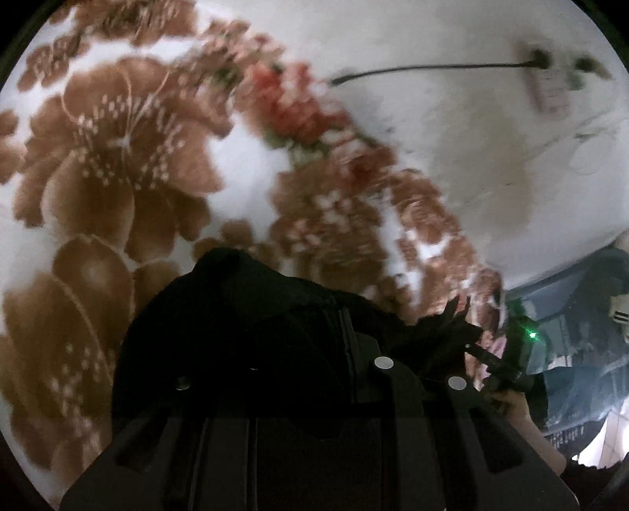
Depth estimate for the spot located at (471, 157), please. Around 16.2 inches
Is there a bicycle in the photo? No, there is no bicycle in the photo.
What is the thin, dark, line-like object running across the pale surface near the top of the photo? It is a black cable.
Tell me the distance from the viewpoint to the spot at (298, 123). Around 10.1 inches
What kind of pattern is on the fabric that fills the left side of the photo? A floral pattern
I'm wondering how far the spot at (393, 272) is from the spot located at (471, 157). Around 12.8 inches
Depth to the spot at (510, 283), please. Around 39.7 inches
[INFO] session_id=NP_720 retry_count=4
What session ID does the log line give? NP_720
